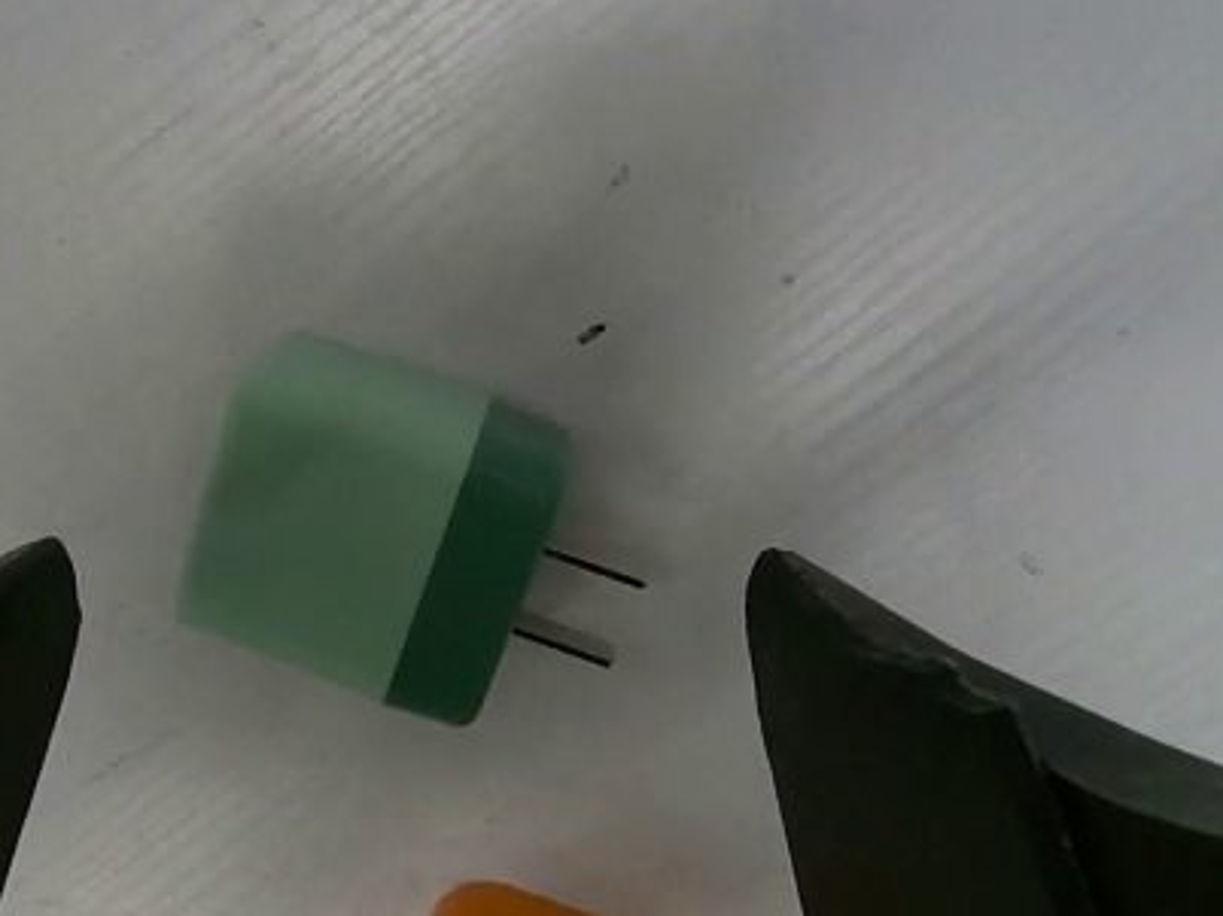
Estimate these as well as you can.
From where this photo was taken, how far away is the small green block? Reply in plain English. -> Looks like 6.0 inches.
How wide should I open the fingers to get around the small green block? Reply in plain English. -> It measures about 1.7 inches.
